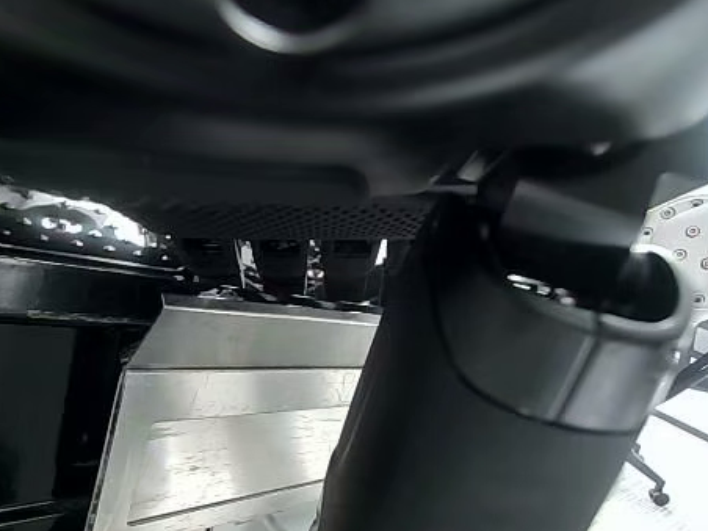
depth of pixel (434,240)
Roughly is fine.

0.07 meters, roughly.

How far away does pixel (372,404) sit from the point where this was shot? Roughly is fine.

Approximately 0.07 meters.

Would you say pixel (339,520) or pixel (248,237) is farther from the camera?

It would be pixel (248,237).

